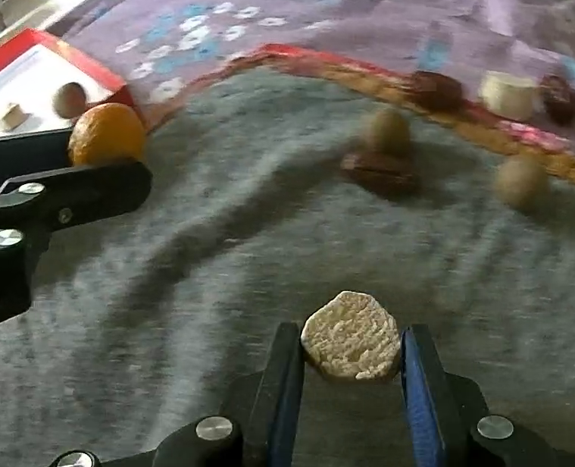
Between point (78, 207) and point (34, 5), the greater distance from the camera belongs to point (34, 5).
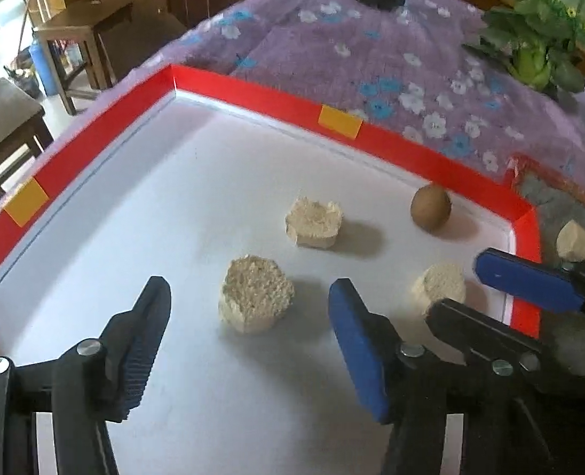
Between point (163, 255) and point (131, 463), the greater distance from the camera belongs to point (163, 255).
